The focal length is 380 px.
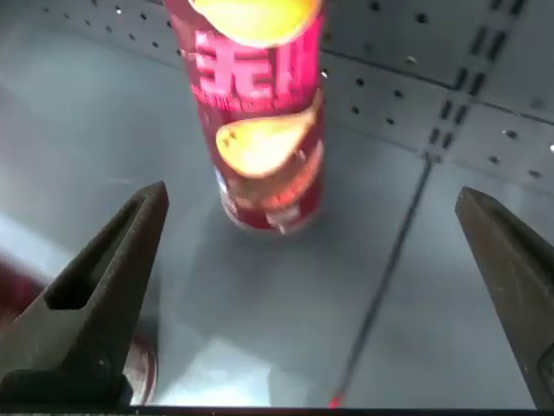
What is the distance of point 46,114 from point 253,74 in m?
0.277

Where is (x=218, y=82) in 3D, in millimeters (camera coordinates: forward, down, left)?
(135, -45, 21)

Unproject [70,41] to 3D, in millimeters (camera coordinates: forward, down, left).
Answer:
(372, -163, 201)

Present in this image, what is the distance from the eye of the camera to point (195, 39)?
0.124 meters

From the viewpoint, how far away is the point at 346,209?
25.4 cm

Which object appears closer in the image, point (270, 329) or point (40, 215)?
point (270, 329)

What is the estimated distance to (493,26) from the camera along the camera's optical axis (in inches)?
6.46

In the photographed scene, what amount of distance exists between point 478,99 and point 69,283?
200mm

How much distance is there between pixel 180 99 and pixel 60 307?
27.3 centimetres

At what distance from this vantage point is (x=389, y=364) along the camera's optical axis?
0.203 metres

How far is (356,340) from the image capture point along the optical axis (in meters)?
0.211

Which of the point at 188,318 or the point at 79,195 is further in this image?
the point at 79,195

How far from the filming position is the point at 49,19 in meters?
0.379

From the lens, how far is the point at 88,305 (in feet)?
0.254

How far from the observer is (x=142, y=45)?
33.0 centimetres

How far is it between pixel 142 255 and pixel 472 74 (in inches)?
6.92

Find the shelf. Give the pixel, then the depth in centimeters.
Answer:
[58, 173], 29.6 centimeters

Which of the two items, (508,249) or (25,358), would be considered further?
(508,249)

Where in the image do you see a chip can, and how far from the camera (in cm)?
(261, 116), 14.7 cm
